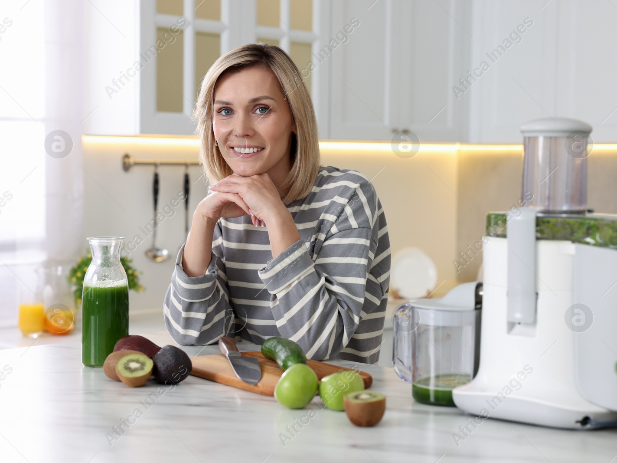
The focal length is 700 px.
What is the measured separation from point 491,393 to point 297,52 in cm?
200

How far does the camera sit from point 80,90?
2399 mm

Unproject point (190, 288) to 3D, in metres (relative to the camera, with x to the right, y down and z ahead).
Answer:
(-0.23, 0.11, 1.39)

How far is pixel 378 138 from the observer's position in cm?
292

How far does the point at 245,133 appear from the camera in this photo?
4.90 feet

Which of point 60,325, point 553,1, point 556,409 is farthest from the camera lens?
point 553,1

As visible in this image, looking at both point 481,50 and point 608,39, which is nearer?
point 608,39

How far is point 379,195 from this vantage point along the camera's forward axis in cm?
330

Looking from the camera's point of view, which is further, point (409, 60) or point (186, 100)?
point (409, 60)

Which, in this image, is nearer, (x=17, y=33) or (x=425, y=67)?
(x=17, y=33)

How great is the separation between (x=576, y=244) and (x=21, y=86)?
197cm

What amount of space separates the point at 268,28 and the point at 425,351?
6.06 ft

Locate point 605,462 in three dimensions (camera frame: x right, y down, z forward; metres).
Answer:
(0.33, 0.25, 0.77)

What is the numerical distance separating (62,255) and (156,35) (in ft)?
2.61

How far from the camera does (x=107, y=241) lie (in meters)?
1.15

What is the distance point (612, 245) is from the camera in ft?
2.76

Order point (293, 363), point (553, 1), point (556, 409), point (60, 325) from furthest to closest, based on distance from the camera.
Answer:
point (553, 1)
point (60, 325)
point (293, 363)
point (556, 409)

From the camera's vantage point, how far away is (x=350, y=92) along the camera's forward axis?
2.82 metres

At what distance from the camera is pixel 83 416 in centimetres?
92

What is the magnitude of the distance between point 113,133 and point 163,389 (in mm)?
1568

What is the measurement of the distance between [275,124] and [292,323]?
46 centimetres

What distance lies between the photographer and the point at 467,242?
3508 mm

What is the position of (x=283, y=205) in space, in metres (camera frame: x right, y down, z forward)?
(-0.05, -0.05, 1.38)
